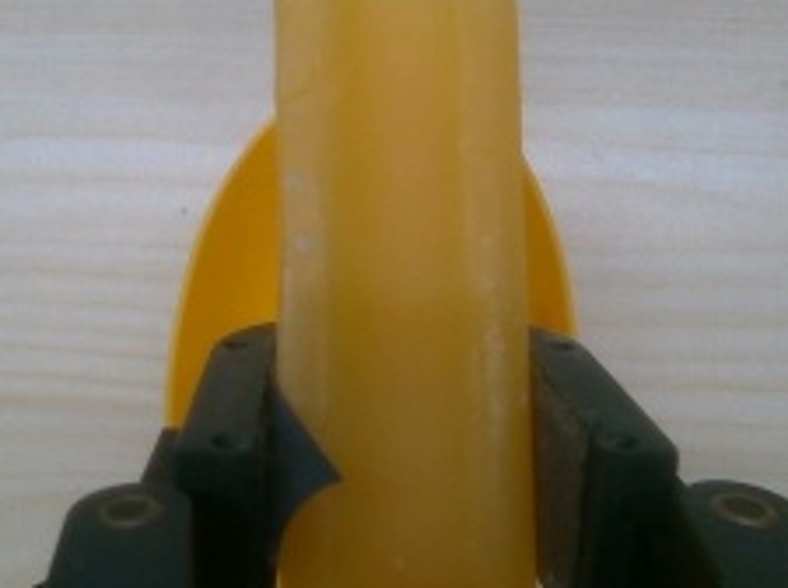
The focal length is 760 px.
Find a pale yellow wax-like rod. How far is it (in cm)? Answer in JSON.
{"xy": [401, 264], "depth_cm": 8.5}
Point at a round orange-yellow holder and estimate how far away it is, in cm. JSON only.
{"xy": [208, 306], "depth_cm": 15.5}
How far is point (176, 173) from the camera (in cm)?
20.2
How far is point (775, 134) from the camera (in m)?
0.184
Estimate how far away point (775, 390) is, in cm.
18.6
